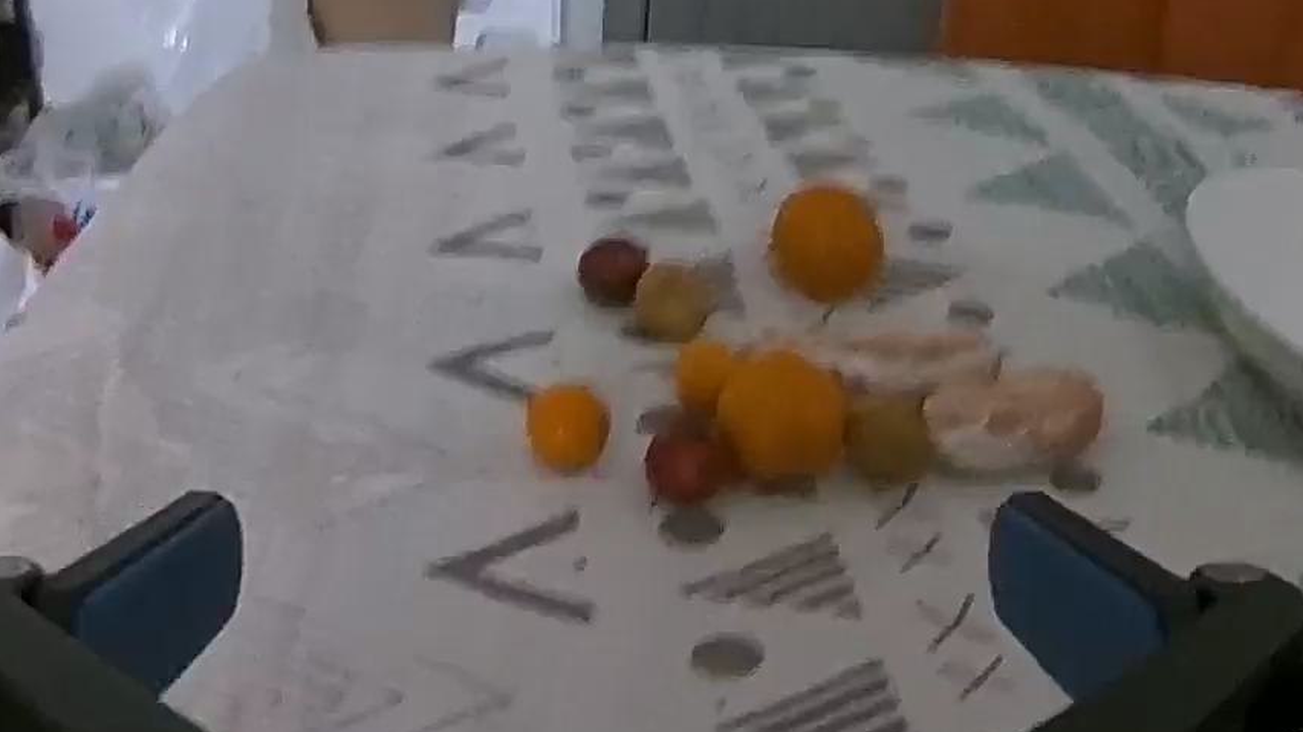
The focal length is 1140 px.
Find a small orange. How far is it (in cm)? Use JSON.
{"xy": [825, 236], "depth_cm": 45.9}
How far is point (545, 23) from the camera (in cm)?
184.0
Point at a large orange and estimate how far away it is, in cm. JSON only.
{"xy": [782, 408], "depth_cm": 34.1}
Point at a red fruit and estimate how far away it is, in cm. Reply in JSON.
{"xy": [688, 463], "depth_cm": 34.4}
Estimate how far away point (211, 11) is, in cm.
176.4
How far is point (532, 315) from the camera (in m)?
0.477
